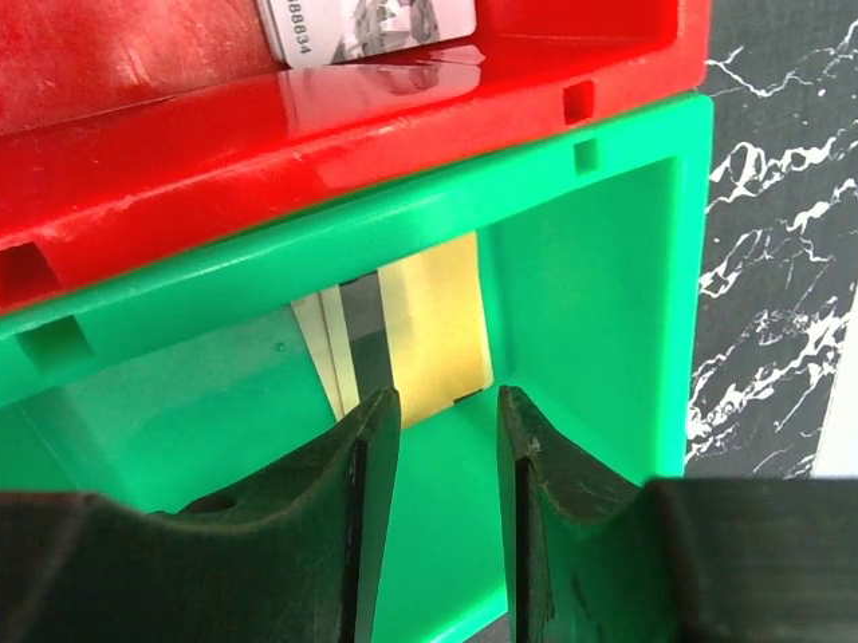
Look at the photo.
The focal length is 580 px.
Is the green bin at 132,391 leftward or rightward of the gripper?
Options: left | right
left
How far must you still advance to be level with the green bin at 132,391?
0.6 centimeters
